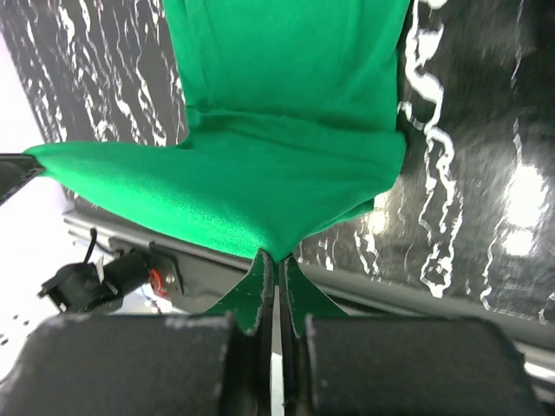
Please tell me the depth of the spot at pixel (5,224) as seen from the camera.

67.6 centimetres

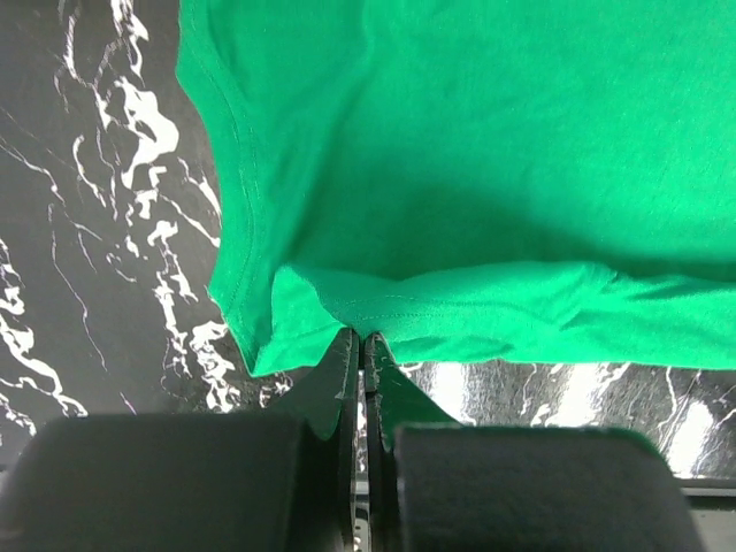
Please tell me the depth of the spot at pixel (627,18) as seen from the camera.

20.2 centimetres

